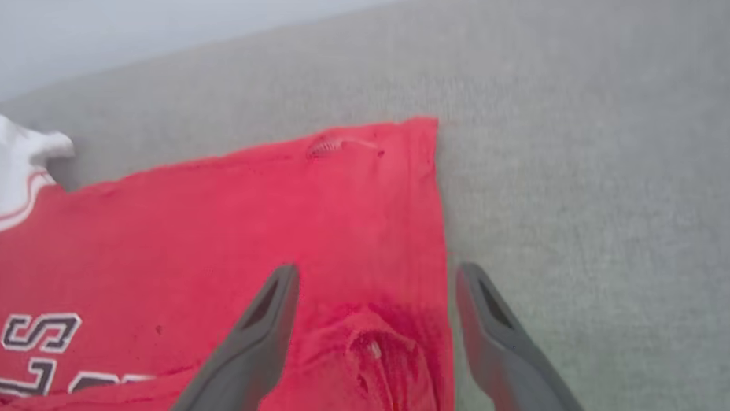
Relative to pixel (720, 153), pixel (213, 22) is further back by 31.2 centimetres.
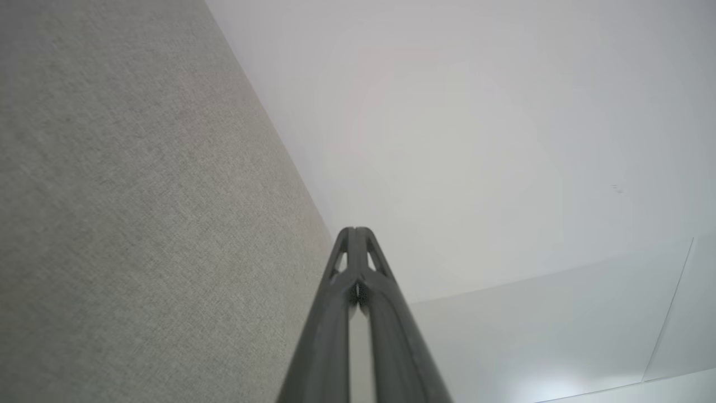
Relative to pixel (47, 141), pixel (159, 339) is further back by 2.5 centimetres.
